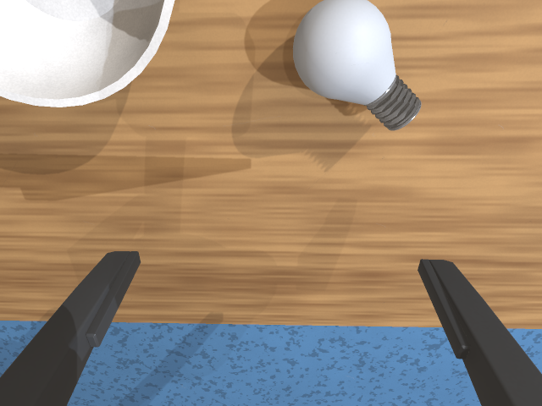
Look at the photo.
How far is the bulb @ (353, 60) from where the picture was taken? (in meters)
Close to 0.127 m.
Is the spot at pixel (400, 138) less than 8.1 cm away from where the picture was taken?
No.
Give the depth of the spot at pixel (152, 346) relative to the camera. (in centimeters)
The spot at pixel (152, 346) sits about 27.5 cm away.
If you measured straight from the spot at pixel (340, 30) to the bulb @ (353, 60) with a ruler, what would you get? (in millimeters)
Just about 10 mm.
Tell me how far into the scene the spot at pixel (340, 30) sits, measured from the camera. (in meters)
Looks like 0.124 m.
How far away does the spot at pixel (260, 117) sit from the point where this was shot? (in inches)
I'd say 6.9 in.
